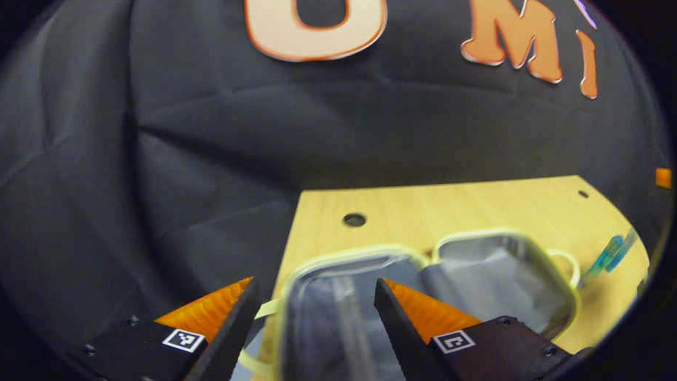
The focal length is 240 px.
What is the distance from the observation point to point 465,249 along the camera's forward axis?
0.382m

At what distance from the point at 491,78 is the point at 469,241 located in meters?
0.421

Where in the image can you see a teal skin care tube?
(609,255)

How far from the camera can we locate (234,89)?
17.41 inches

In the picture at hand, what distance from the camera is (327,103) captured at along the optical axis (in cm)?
47.9

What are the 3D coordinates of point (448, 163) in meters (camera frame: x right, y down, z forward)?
(0.301, -0.080, 0.589)

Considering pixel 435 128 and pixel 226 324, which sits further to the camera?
pixel 435 128

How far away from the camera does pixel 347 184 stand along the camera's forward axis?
2.098ft

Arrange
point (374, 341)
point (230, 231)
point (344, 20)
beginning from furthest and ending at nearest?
point (230, 231) → point (344, 20) → point (374, 341)

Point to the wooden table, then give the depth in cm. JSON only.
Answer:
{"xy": [452, 212], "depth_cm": 55.1}

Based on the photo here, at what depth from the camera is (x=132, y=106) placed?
39.4 cm

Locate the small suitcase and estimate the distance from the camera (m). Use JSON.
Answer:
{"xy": [496, 281], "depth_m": 0.324}

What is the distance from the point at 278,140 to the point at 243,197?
0.220 m

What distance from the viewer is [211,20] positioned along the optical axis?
32.3 cm

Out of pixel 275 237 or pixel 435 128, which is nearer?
pixel 435 128

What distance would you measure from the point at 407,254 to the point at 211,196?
52.0 centimetres

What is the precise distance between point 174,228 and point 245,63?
52.6 cm

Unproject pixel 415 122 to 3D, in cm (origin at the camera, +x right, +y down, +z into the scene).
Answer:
(18.1, -17.7, 50.5)

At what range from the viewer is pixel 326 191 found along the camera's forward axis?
66.0 centimetres

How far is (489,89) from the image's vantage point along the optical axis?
1.404 feet
